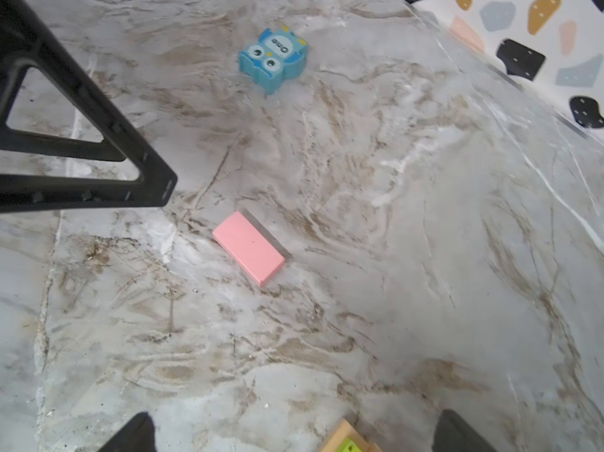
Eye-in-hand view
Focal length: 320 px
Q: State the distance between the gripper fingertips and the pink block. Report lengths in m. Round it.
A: 0.19
